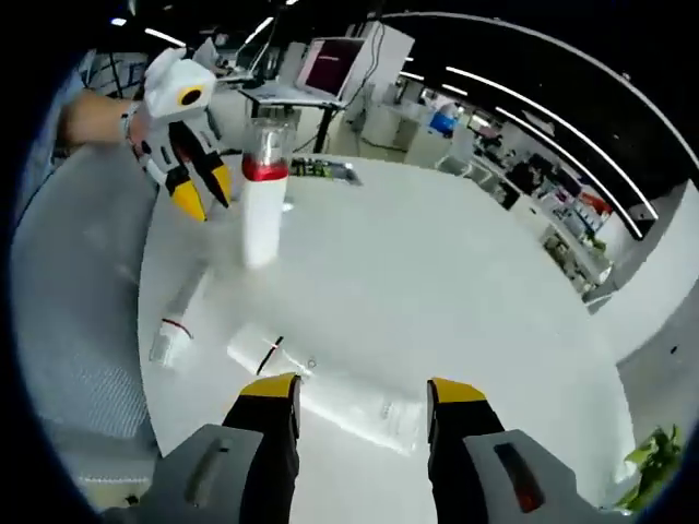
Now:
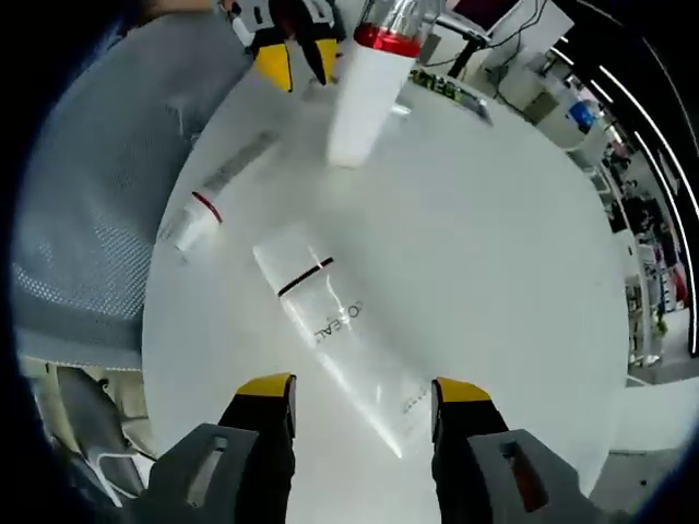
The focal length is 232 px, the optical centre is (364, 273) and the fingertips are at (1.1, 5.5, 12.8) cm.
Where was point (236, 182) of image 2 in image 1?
[193, 303]
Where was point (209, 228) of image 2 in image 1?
[184, 343]
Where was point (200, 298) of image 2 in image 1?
[199, 397]
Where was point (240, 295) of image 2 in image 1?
[230, 384]
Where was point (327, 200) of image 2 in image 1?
[262, 294]
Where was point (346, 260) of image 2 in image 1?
[294, 335]
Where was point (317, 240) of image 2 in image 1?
[267, 327]
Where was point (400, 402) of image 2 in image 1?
[378, 413]
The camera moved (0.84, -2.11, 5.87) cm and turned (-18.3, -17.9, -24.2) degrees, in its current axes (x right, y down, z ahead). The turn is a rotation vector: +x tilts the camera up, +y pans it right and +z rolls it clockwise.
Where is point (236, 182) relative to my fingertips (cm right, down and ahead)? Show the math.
In image 1: (193, 303)
Lens distortion: too large to triangulate
Depth ≈ 13.6 cm
Right of the camera ≈ -9.0 cm
Down from the camera ≈ -6.4 cm
From the fingertips = (right, down, depth) - fingertips = (-9.0, -6.4, 13.6) - (1.1, 5.5, 12.8) = (-10.1, -11.9, 0.8) cm
Between the fingers? no
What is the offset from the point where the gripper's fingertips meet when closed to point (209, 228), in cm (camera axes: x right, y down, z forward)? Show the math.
In image 1: (184, 343)
Lens distortion: too large to triangulate
Depth ≈ 13.8 cm
Right of the camera ≈ -11.2 cm
Down from the camera ≈ -3.2 cm
From the fingertips = (right, down, depth) - fingertips = (-11.2, -3.2, 13.8) - (1.1, 5.5, 12.8) = (-12.3, -8.7, 1.0) cm
Between the fingers? no
